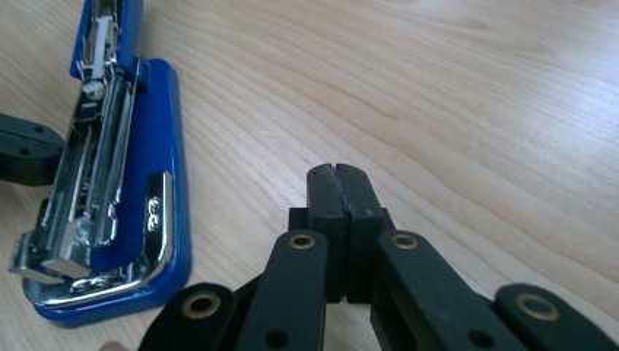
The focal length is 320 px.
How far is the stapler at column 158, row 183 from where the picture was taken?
13.0 cm
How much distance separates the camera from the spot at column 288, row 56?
19.0 cm
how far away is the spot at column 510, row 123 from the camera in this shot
15.3 cm
